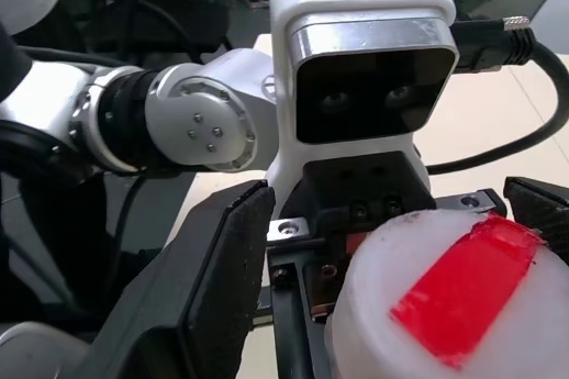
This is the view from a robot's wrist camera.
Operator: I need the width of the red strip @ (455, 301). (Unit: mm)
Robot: 12 mm
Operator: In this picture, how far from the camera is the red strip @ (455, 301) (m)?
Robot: 0.067 m from the camera.
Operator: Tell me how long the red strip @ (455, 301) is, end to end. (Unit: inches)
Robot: Maybe 1.1 in.
